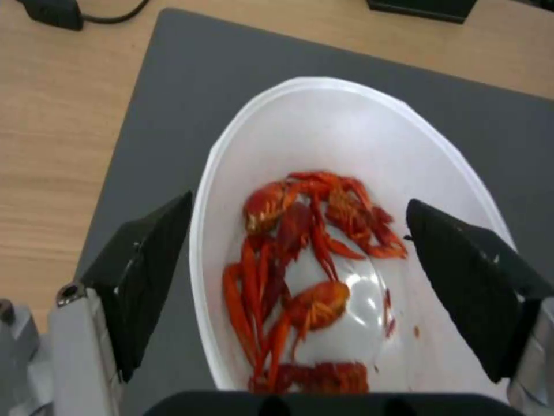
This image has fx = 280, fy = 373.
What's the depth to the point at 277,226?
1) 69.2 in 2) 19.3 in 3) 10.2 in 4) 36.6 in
3
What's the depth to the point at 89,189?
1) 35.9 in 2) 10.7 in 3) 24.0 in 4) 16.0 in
2
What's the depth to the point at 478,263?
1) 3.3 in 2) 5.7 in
1
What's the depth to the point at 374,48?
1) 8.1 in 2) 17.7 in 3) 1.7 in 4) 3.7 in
2
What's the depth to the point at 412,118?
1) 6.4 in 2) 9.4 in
2
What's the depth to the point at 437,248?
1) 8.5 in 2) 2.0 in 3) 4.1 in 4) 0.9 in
3
